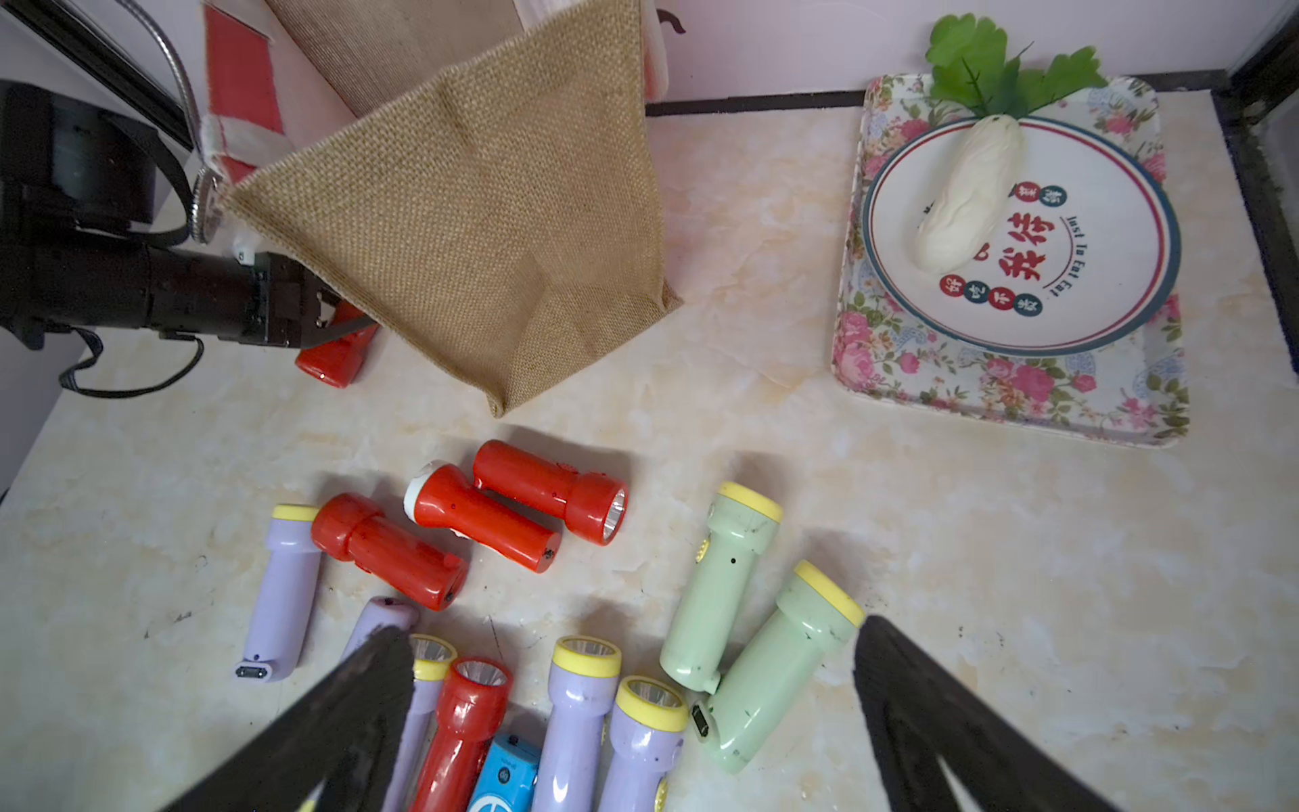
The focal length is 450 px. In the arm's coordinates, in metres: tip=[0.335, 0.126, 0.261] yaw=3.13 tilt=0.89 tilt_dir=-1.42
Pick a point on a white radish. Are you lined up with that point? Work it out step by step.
White radish: pixel (969, 204)
Going straight down, the gripper lands at: (700, 617)
Error right in the picture: about 0.206 m
Error up in the picture: about 0.255 m
Picture right, in the arm's axes = (cos(yaw), sin(yaw)) = (cos(3.13), sin(3.13)) = (-1.000, 0.012)
Picture up, in the arm's axes = (-sin(yaw), cos(yaw)) = (-0.012, -1.000)
Move = error right * picture right + error up * picture up = 0.206 * (-1.000, 0.012) + 0.255 * (-0.012, -1.000) = (-0.209, -0.253) m
Target = tip + move = (0.335, 0.126) + (-0.209, -0.253) = (0.126, -0.127) m
Length of the move = sqrt((-0.209)^2 + (-0.253)^2) = 0.328 m
Lined up (within 0.02 m)? 0.328 >= 0.02, so no
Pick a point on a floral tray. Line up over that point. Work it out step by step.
Floral tray: pixel (1005, 403)
Going straight down, the gripper lands at: (700, 617)
Error right in the picture: about 0.224 m
Error up in the picture: about 0.135 m
Picture right, in the arm's axes = (cos(yaw), sin(yaw)) = (cos(3.13), sin(3.13)) = (-1.000, 0.012)
Picture up, in the arm's axes = (-sin(yaw), cos(yaw)) = (-0.012, -1.000)
Move = error right * picture right + error up * picture up = 0.224 * (-1.000, 0.012) + 0.135 * (-0.012, -1.000) = (-0.226, -0.132) m
Target = tip + move = (0.335, 0.126) + (-0.226, -0.132) = (0.109, -0.006) m
Length of the move = sqrt((-0.226)^2 + (-0.132)^2) = 0.262 m
Already lined up (within 0.02 m)? 0.262 >= 0.02, so no
